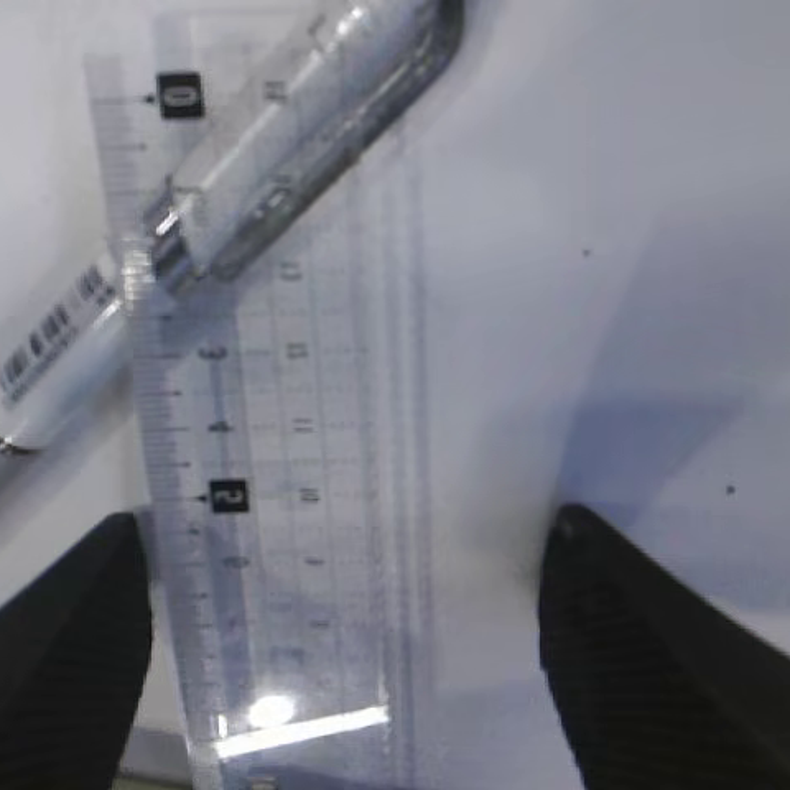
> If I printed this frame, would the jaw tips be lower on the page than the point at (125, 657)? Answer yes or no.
no
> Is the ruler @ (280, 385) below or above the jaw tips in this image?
above
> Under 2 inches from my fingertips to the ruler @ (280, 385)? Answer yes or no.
yes
